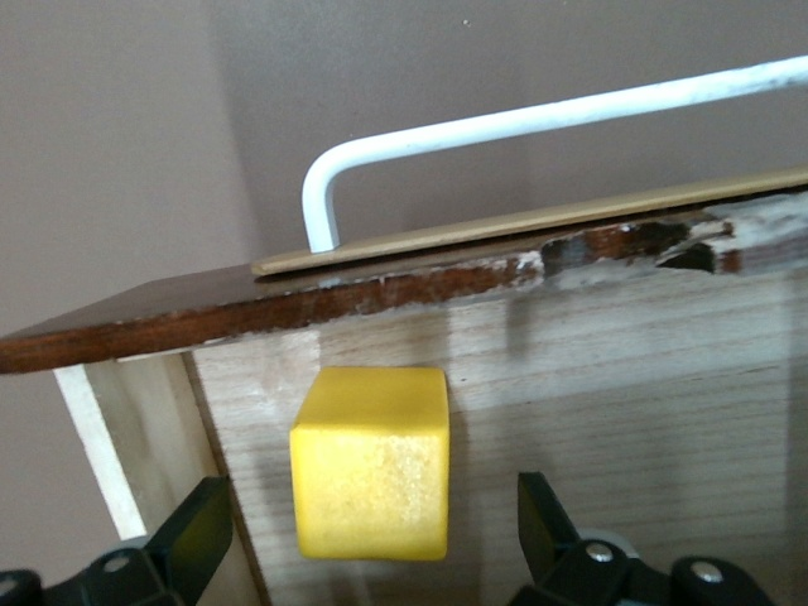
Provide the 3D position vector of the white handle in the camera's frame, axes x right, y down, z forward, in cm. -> (9.9, -6.2, 13.0)
